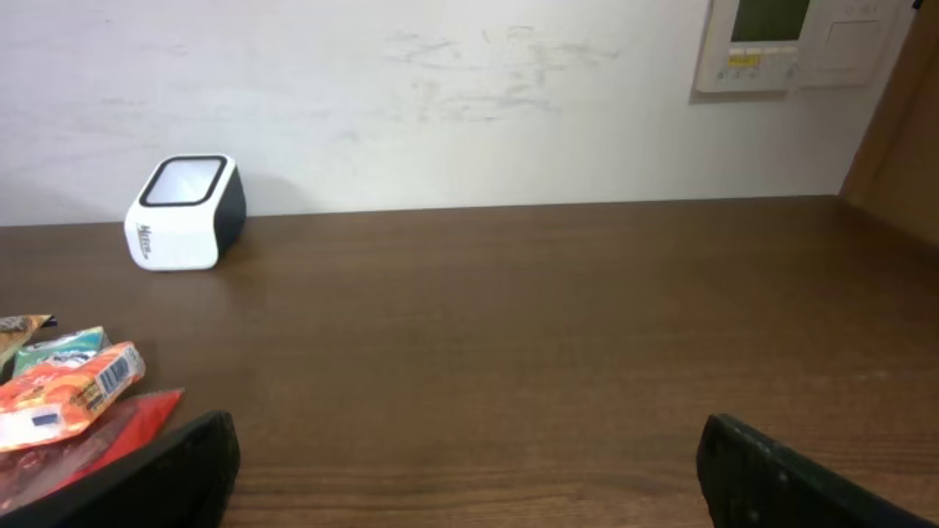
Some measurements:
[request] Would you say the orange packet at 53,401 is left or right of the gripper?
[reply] Left
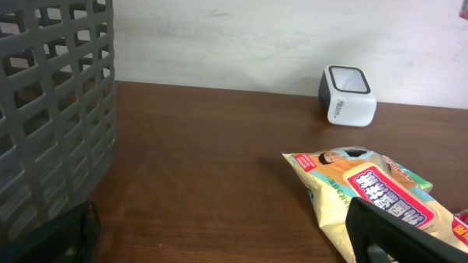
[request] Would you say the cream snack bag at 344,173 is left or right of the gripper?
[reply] Right
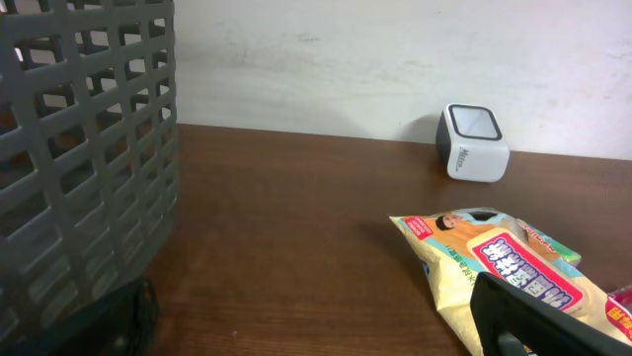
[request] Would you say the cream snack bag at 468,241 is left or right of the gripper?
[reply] Right
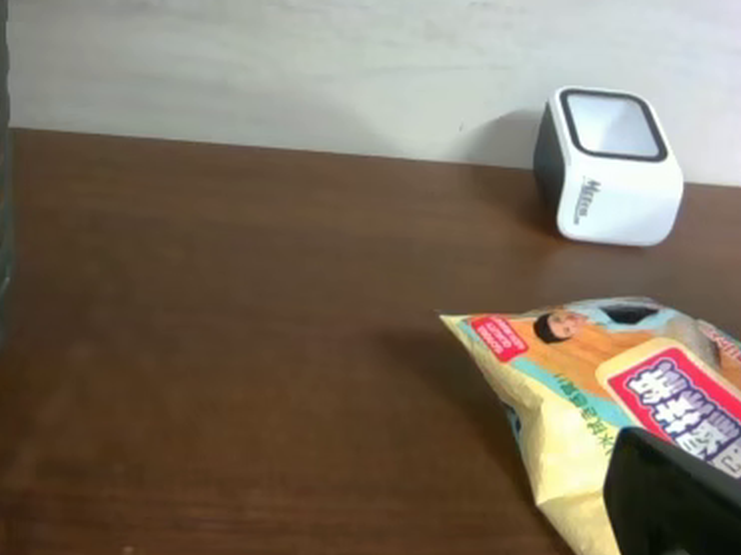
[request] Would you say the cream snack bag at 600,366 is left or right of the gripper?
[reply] Right
